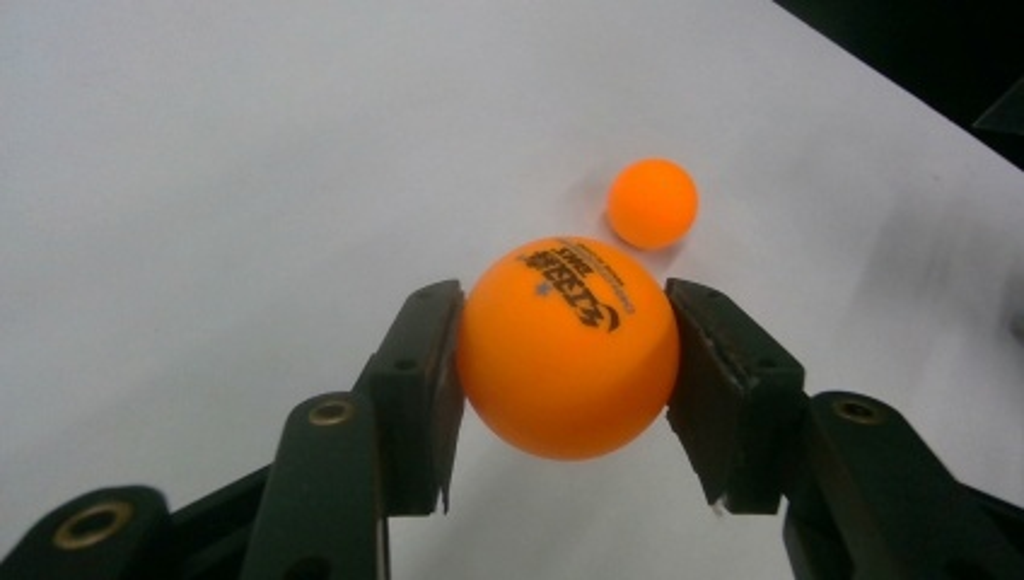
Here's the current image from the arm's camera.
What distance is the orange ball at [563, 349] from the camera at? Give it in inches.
2.7
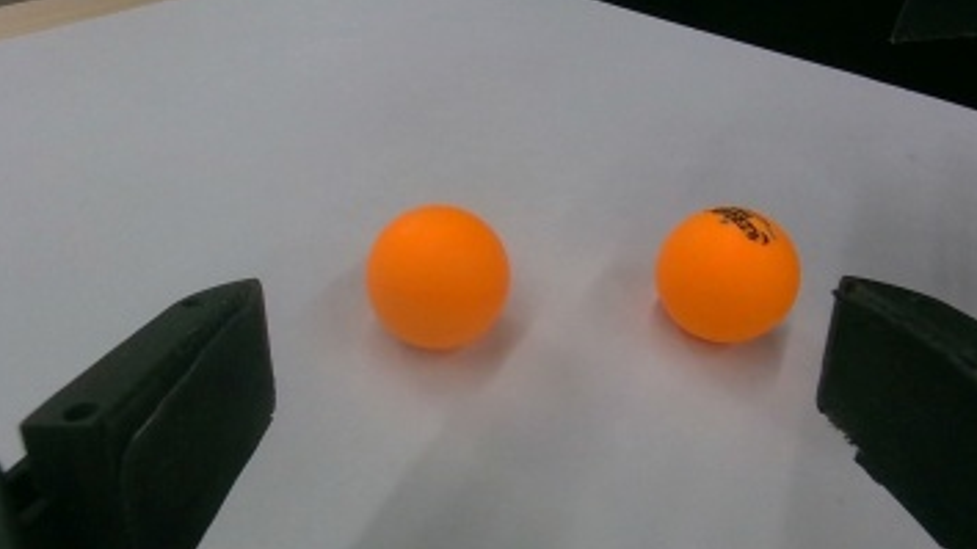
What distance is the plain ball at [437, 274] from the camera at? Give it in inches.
6.0
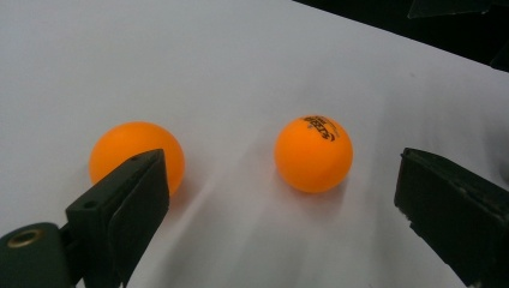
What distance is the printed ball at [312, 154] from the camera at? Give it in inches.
4.7
